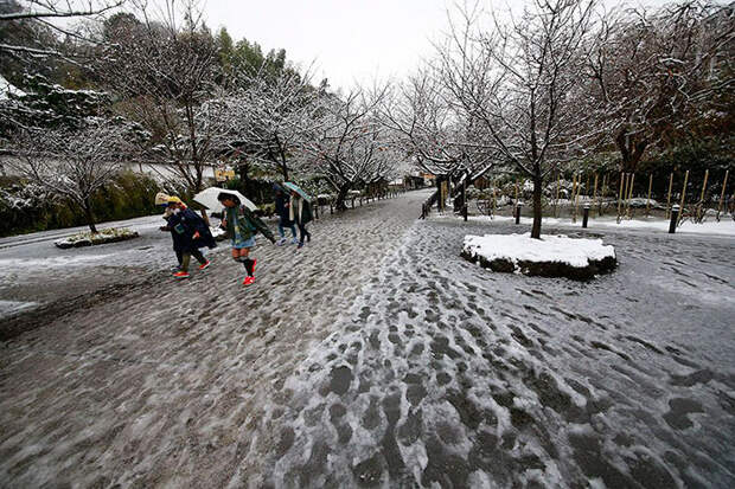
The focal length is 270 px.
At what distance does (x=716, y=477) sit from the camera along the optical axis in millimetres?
1680

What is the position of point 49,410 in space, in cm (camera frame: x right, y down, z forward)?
(-291, 152, 246)

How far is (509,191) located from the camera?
19.8m

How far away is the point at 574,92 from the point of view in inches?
301

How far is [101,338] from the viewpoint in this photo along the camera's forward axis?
12.1 ft

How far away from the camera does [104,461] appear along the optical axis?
6.40 ft

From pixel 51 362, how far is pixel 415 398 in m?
4.27

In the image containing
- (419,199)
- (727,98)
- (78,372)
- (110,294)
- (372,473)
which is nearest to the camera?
(372,473)

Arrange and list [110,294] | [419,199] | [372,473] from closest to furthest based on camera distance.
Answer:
[372,473] < [110,294] < [419,199]

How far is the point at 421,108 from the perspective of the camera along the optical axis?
14.0 meters

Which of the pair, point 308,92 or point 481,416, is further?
point 308,92

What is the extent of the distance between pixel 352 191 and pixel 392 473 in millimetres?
23915

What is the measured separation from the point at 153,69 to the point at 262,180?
1093 centimetres

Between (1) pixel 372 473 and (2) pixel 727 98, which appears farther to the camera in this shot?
(2) pixel 727 98

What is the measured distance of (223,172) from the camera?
1702 centimetres

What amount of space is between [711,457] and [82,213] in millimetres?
24481

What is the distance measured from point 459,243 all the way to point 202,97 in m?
15.3

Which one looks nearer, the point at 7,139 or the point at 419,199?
the point at 7,139

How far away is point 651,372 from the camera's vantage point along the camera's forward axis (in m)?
2.57

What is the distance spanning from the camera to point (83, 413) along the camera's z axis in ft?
7.85

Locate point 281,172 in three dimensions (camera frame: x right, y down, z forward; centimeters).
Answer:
(-538, -453, 1681)

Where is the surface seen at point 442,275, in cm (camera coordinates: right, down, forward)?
(152, 62, 543)

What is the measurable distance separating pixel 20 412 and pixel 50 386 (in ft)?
1.18
